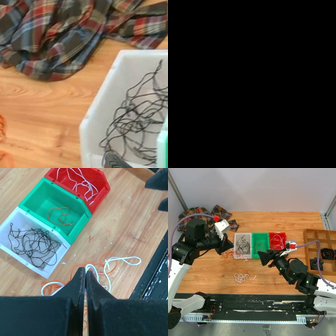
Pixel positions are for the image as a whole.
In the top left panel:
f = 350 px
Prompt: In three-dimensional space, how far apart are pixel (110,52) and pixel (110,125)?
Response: Roughly 20.3 cm

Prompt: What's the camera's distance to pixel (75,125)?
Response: Roughly 57.7 cm

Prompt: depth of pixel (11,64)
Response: Roughly 75.8 cm

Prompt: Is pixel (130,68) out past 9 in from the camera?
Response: Yes

